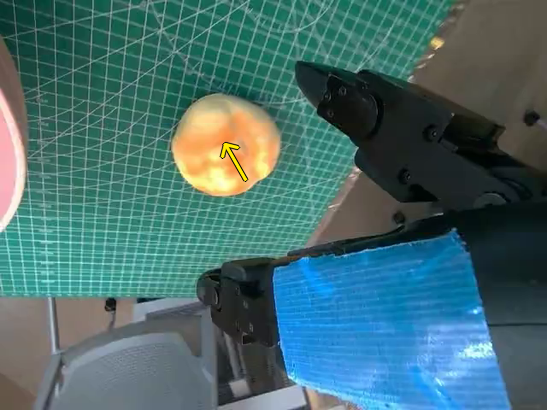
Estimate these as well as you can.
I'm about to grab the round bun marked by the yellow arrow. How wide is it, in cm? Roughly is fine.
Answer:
7 centimeters.
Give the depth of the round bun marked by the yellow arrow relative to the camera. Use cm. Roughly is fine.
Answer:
22 centimeters.
